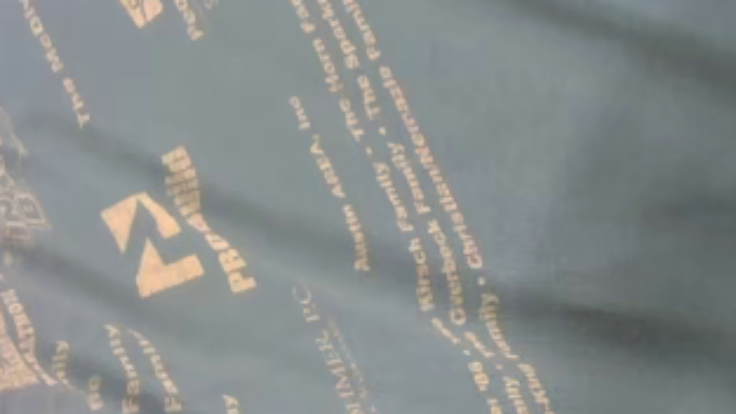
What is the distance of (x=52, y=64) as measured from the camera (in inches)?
11.74

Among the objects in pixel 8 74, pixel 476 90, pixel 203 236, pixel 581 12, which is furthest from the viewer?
pixel 8 74

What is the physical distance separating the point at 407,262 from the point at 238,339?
87 millimetres

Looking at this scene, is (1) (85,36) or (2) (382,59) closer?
(2) (382,59)

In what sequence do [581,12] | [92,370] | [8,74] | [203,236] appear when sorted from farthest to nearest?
[92,370] → [8,74] → [203,236] → [581,12]

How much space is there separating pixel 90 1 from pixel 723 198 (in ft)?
0.710

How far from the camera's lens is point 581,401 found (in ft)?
0.656

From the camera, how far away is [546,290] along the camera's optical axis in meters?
0.197

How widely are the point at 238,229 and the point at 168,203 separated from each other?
0.112 ft

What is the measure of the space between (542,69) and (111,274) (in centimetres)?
20.5

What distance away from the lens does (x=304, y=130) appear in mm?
232

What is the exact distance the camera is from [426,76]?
201mm

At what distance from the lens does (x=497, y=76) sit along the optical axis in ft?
0.616

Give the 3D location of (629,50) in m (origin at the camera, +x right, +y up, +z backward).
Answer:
(0.059, 0.035, -0.166)

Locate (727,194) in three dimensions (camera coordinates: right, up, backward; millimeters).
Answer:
(80, 3, -161)

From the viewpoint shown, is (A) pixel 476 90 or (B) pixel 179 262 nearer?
(A) pixel 476 90

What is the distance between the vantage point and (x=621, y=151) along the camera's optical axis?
0.173 metres

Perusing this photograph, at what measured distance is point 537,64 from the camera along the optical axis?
7.10 inches

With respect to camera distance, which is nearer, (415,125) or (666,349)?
(666,349)

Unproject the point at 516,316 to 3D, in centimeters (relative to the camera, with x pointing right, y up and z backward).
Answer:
(4.1, -3.0, -20.5)

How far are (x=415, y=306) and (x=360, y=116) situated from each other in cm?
5.8

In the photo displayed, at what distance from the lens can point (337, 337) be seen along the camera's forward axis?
25.0cm

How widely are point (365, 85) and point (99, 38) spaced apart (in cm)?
11.3
